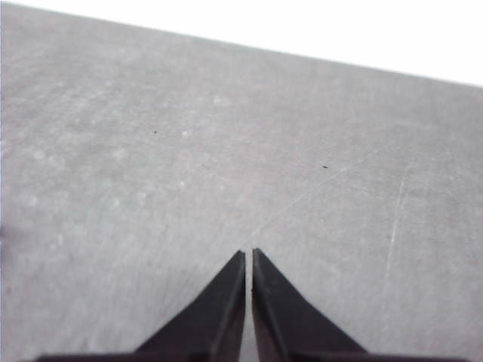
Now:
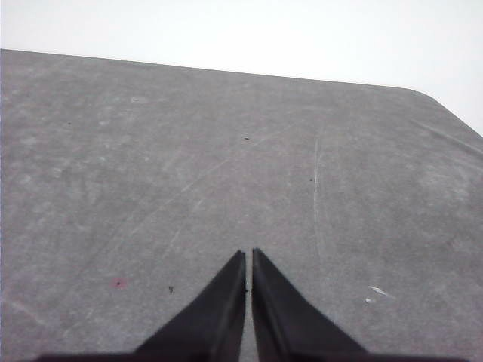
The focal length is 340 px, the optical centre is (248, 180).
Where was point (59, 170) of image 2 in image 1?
[144, 196]
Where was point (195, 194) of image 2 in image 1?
[263, 242]
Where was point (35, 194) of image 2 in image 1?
[122, 224]
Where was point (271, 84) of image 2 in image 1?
[364, 82]
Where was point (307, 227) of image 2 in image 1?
[373, 305]
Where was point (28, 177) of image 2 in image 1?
[117, 202]
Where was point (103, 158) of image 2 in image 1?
[182, 183]
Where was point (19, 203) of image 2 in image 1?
[109, 234]
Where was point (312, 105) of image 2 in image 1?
[407, 119]
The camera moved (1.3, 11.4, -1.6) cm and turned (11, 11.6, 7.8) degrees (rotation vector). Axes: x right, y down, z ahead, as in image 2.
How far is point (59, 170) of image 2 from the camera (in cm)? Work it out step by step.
In image 1: (144, 196)
Lens distortion: small
Corrected for the turn = (144, 196) rotated by (-11, -11.6, -7.8) degrees = (66, 288)
Parallax in y = 288 − 170 = 118 px
Pixels from centre = 288 − 180 = 108 px
Depth = (focal length × move down − pixels from centre × move ahead) / parallax = (340 × 11.4 − 108 × (-1.6)) / 118 = (3876 − (-172.8)) / 118 = 4048.8 / 118 = 34.3 cm
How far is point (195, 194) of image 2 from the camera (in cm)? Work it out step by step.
In image 1: (263, 242)
Lens distortion: small
Corrected for the turn = (263, 242) rotated by (-11, -11.6, -7.8) degrees = (206, 316)
Parallax in y = 316 − 194 = 122 px
Pixels from centre = 316 − 180 = 136 px
Depth = (focal length × move down − pixels from centre × move ahead) / parallax = (340 × 11.4 − 136 × (-1.6)) / 122 = (3876 − (-217.6)) / 122 = 4093.6 / 122 = 33.6 cm
